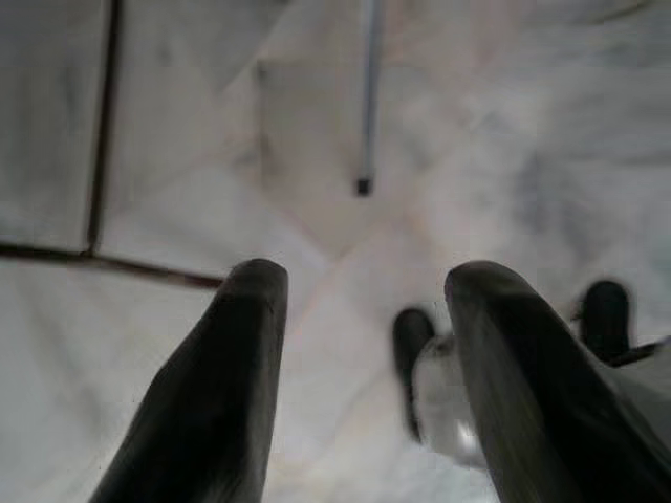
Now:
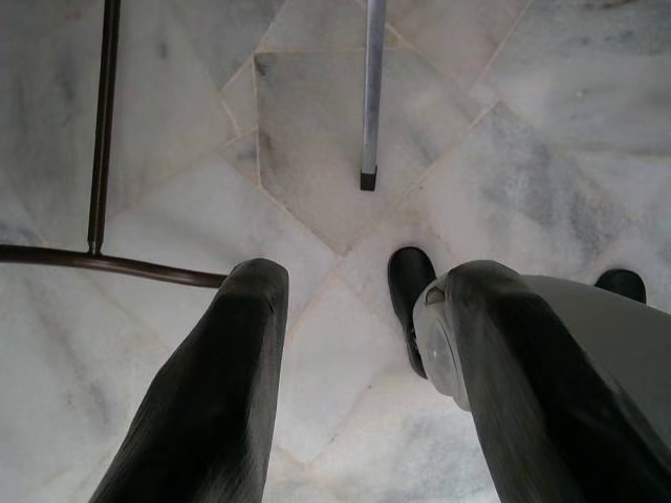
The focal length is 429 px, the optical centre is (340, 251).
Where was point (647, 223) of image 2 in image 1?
[638, 232]
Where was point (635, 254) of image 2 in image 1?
[627, 261]
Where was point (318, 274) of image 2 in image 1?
[313, 277]
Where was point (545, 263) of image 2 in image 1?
[538, 270]
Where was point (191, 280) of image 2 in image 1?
[187, 282]
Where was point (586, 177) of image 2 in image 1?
[578, 186]
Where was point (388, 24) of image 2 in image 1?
[385, 37]
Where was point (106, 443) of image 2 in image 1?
[97, 446]
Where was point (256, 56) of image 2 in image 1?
[255, 63]
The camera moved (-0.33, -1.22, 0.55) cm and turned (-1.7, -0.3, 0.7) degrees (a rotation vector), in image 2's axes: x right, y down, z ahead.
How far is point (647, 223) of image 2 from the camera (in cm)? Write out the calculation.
Match in image 1: (638, 232)
Lens distortion: small
With the camera's turn undone = (638, 232) rotated by (1.7, 0.3, -0.7) degrees = (642, 215)
Disparity in y = 215 - 223 = -8 px, too small to triangulate
Estimated depth ~ 61.3 cm
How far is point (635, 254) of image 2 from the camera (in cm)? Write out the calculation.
Match in image 1: (627, 261)
Lens distortion: small
With the camera's turn undone = (627, 261) rotated by (1.7, 0.3, -0.7) degrees = (630, 245)
Disparity in y = 245 - 254 = -9 px, too small to triangulate
Estimated depth ~ 61.5 cm
